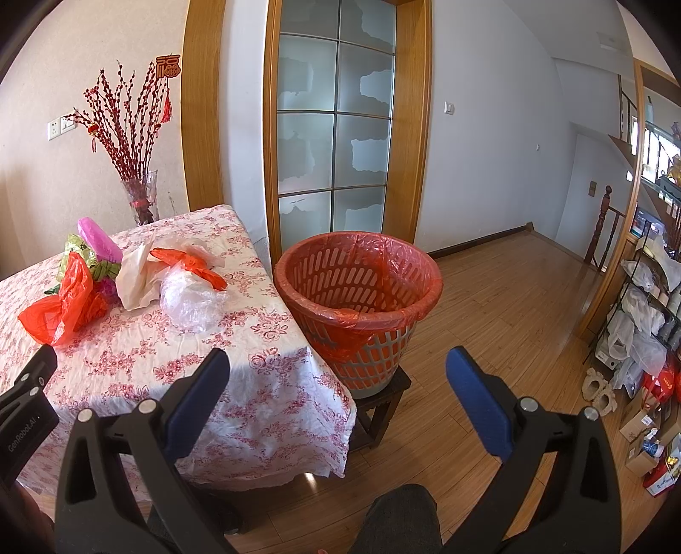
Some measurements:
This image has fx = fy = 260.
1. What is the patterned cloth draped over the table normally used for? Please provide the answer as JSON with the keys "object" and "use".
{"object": "tablecloth", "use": "covering and protecting a table while decorating it"}
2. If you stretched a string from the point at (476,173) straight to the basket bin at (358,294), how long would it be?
about 193.7 centimeters
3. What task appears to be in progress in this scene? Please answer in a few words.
Apparently clearing plastic bags off the table.
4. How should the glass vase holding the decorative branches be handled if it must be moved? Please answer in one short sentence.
Hold it upright with a firm but gentle grip, as glass can break.
